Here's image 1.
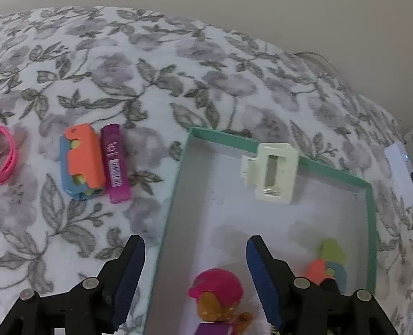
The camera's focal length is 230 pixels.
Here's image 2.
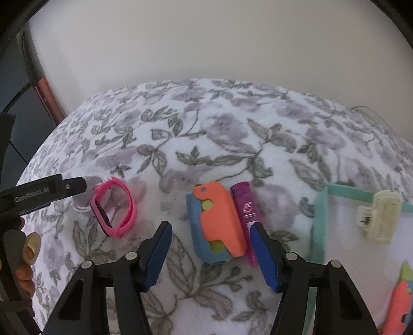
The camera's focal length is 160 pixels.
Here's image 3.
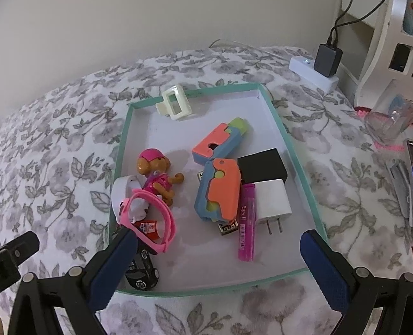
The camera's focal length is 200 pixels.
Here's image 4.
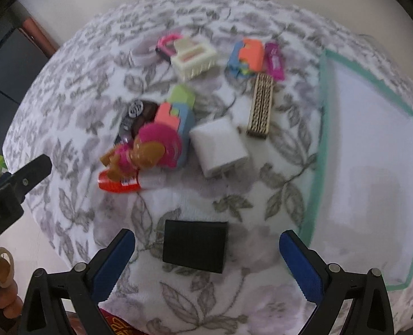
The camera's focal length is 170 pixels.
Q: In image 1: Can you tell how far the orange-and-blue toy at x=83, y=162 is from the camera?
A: about 174 millimeters
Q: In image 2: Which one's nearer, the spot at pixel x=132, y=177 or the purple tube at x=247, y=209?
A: the purple tube at x=247, y=209
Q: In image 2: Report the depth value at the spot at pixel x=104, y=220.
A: about 136 millimeters
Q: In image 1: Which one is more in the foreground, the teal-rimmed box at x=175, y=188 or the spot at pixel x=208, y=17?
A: the teal-rimmed box at x=175, y=188
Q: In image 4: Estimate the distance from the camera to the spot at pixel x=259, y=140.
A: about 169 millimeters
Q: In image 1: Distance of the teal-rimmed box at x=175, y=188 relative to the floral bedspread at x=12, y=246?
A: about 169 millimeters
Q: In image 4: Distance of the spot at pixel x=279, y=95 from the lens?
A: about 179 millimeters
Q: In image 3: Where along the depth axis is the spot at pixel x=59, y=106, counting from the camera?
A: about 436 millimeters
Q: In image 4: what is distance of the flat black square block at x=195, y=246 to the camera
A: about 127 millimeters
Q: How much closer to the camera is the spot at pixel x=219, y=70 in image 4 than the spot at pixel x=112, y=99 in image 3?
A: 185 millimeters
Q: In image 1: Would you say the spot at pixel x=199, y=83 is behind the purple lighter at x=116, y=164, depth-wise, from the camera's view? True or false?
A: true
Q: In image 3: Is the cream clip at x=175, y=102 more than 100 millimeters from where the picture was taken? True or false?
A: true
